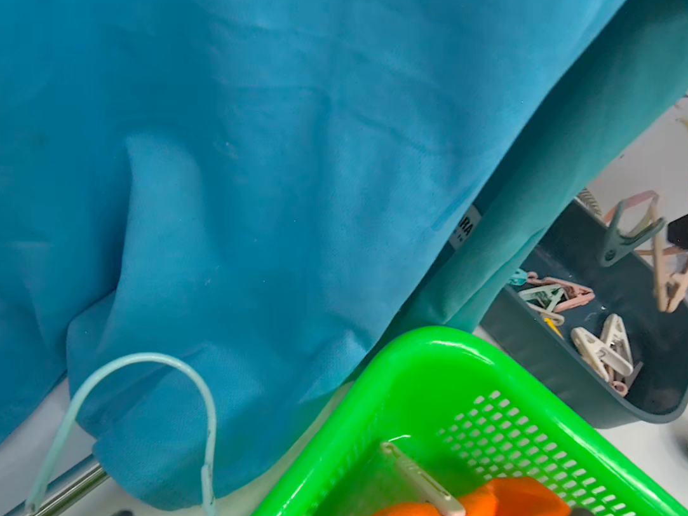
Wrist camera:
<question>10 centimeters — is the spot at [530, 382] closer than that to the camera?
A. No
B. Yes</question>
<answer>A</answer>
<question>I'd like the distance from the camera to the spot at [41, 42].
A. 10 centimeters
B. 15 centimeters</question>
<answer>B</answer>
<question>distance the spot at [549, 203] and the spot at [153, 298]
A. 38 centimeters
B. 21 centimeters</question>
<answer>B</answer>
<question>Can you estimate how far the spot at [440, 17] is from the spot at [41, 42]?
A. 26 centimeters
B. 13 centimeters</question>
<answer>B</answer>
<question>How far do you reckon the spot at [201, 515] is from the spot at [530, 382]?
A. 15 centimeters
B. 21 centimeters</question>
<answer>B</answer>
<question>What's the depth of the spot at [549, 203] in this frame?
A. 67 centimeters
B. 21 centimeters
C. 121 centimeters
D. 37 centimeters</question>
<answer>B</answer>
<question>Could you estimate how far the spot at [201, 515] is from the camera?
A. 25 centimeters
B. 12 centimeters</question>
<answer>A</answer>
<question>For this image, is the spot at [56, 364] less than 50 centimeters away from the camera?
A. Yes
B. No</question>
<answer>A</answer>
